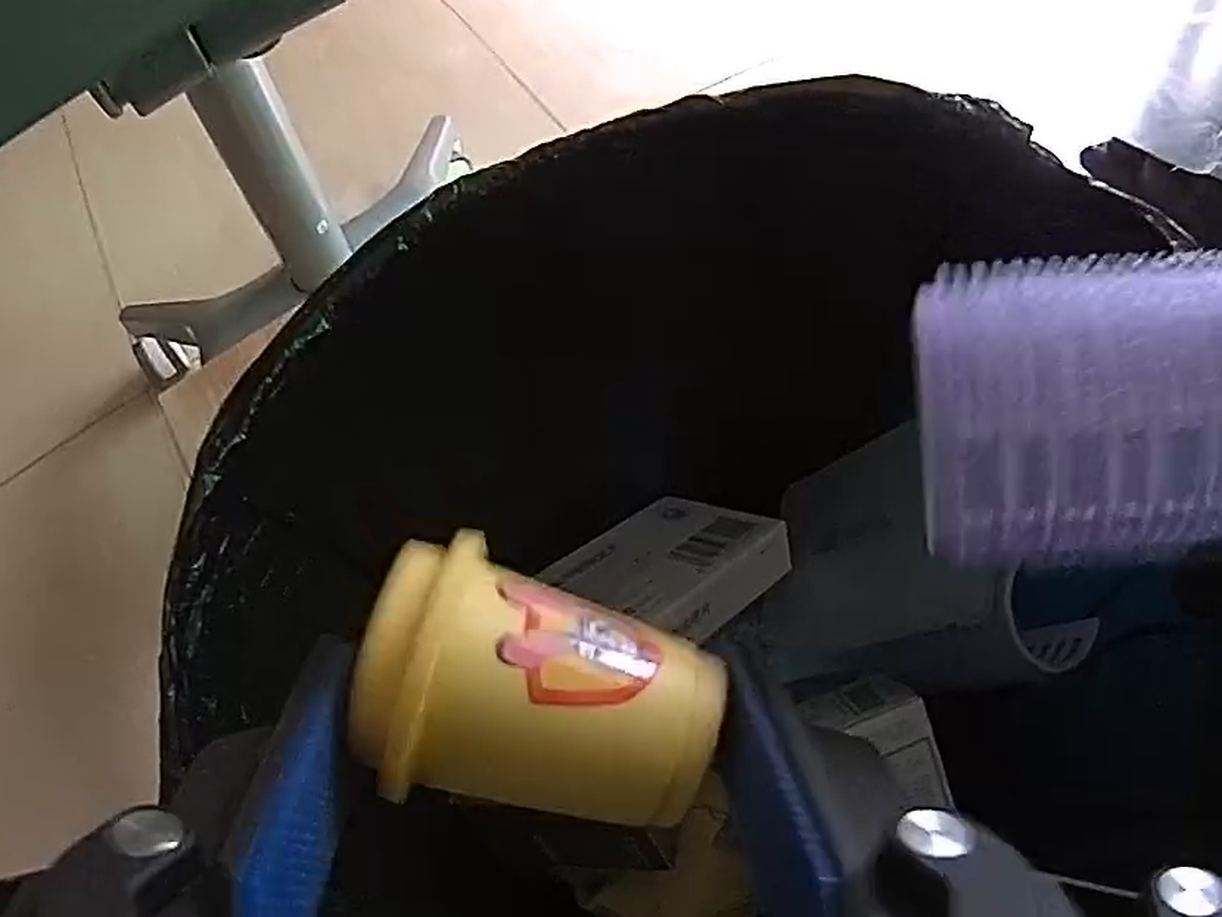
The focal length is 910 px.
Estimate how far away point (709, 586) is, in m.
0.246
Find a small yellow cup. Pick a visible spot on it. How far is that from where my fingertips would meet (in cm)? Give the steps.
Where the fingertips would meet: pixel (533, 686), depth ≈ 13.1 cm
Small yellow cup: pixel (497, 686), depth ≈ 9.9 cm
Forward = object depth − fingertip depth = 9.9 − 13.1 = -3.2 cm
Right of the fingertips ≈ -0.4 cm
Down from the fingertips ≈ -0.9 cm
Straight-line distance = √(forward² + right² + down²) = √((-3.2)² + (-0.4)² + (-0.9)²) = 3.3 cm
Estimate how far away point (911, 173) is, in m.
0.177
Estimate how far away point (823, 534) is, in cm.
26.0
